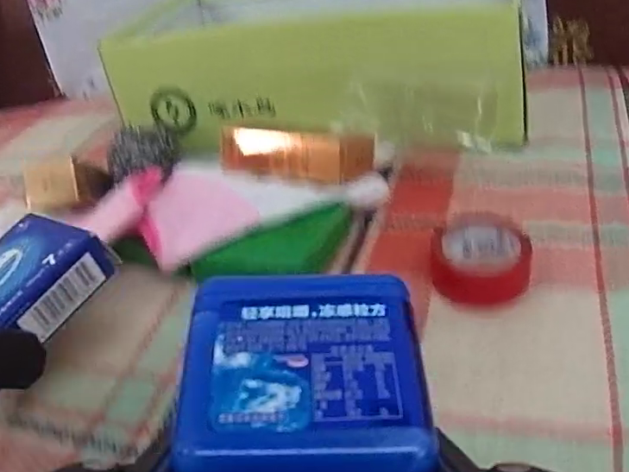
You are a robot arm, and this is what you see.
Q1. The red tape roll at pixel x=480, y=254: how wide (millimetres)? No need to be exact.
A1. 44

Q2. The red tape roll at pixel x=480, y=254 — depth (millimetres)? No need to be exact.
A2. 277

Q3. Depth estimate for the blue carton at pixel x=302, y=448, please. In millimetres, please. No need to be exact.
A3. 108

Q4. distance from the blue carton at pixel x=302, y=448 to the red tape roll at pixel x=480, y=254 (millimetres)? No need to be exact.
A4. 190

